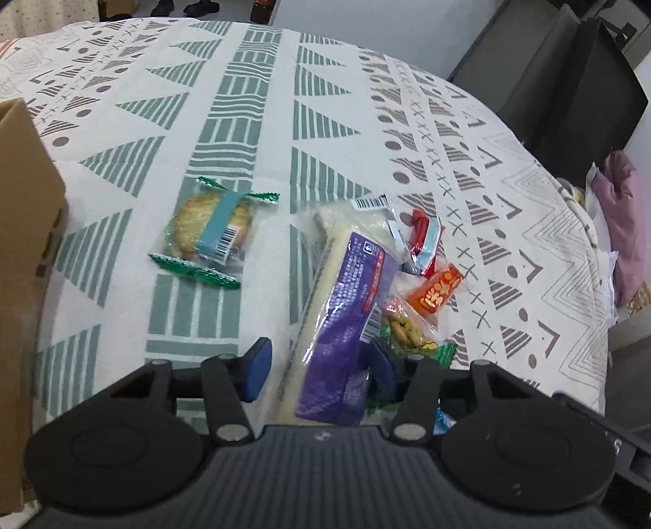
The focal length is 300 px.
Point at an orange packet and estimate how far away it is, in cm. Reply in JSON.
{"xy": [438, 293], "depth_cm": 20.6}
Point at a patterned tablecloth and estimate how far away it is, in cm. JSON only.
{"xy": [285, 102], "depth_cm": 27.7}
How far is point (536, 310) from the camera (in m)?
0.26
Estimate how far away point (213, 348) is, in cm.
15.7
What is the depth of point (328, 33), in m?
1.06
